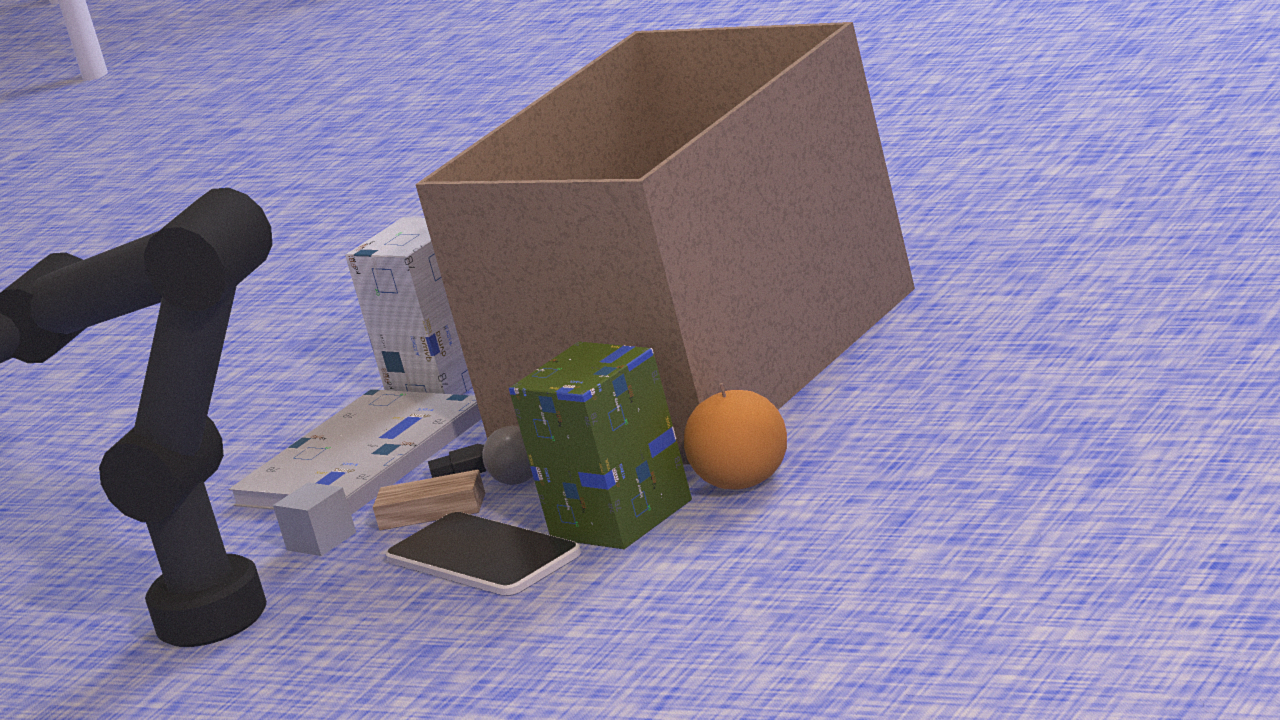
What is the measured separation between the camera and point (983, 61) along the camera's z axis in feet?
10.943

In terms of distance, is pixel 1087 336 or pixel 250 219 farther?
pixel 1087 336

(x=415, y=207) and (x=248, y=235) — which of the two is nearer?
(x=248, y=235)

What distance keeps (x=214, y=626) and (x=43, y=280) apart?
1.037 feet

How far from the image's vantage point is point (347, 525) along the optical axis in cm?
269.0

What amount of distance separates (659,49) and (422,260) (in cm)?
24.9

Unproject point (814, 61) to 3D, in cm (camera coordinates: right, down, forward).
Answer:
(12.9, -22.0, 274.8)

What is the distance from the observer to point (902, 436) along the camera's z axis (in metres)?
2.618

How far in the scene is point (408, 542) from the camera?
2636mm

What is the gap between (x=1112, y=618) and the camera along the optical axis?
2.287 meters

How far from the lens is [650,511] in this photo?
2572mm

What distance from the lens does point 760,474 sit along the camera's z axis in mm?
2578

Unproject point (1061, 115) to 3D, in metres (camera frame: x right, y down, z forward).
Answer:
(0.356, -0.207, 3.153)

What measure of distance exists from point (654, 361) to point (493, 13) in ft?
4.468

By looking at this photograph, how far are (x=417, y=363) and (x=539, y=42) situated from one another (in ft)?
2.981

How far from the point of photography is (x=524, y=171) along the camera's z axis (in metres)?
2.785

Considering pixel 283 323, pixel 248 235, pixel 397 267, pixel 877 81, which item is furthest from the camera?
pixel 877 81
